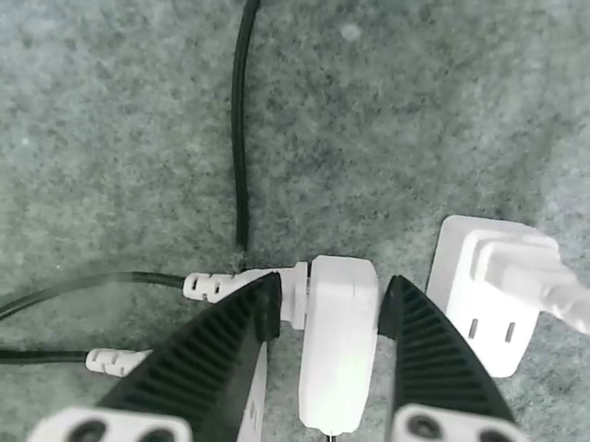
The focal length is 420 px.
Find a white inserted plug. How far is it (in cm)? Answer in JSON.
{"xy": [499, 273], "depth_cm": 11.5}
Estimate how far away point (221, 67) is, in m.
0.117
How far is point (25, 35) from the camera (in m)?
0.112
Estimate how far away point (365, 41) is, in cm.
11.6
